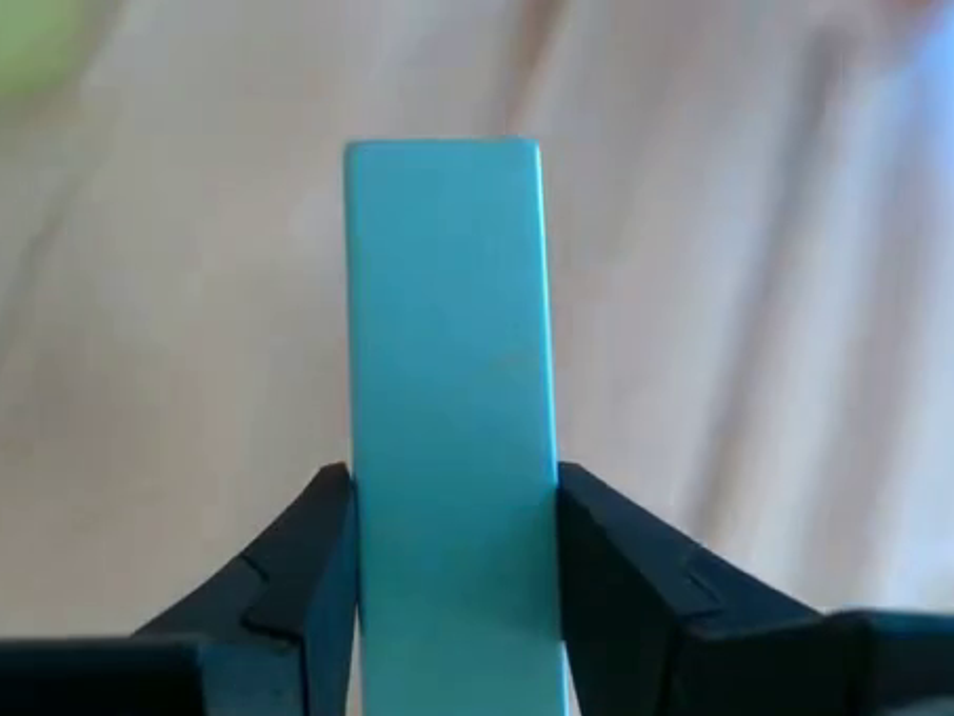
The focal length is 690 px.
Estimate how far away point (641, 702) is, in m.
0.07
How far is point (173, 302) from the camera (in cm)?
13.9
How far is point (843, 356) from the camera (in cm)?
22.1
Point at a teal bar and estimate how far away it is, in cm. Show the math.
Position in the image: (447, 281)
Endpoints: (355, 453), (555, 445)
Apparent span = sqrt((555 - 355)**2 + (453 - 445)**2) = 200 px
Physical span ~ 2.9 cm
Distance = focal length * physical span / apparent span = 690 * 2.9 / 200 = 10.0 cm
